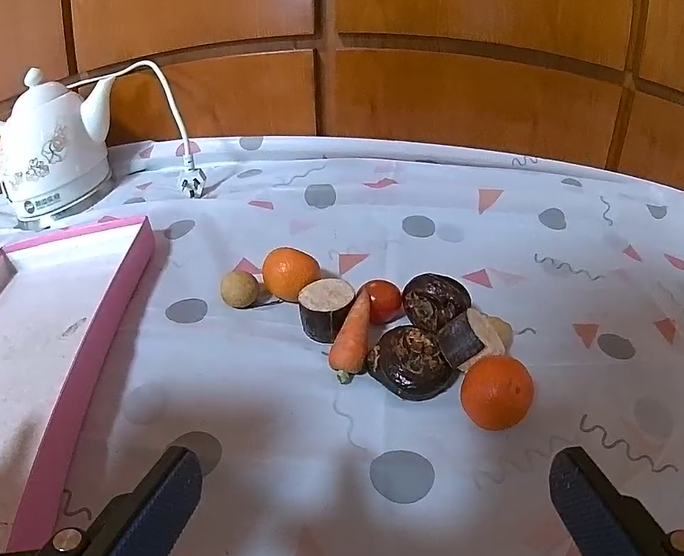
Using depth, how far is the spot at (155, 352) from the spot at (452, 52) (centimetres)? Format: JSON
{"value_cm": 44.5}
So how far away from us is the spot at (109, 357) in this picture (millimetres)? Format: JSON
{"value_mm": 248}
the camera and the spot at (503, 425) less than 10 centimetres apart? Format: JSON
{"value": false}
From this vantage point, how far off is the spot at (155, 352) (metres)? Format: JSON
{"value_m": 0.253}
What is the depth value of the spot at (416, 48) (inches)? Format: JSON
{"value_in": 17.9}
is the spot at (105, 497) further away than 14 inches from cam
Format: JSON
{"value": false}
